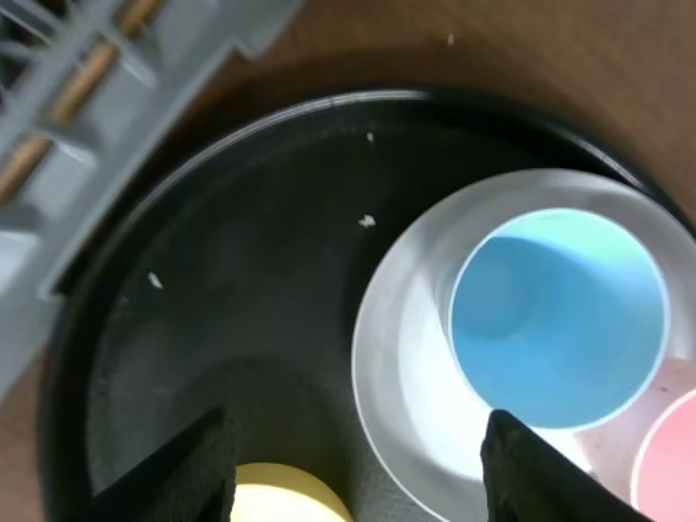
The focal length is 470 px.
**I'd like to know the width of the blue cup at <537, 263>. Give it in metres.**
Close to 0.075 metres.

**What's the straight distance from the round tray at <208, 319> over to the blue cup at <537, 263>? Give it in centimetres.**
They're about 17.3 centimetres apart.

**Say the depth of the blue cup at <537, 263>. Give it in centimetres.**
23.9 centimetres or so.

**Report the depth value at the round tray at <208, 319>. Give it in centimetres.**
24.8 centimetres or so.

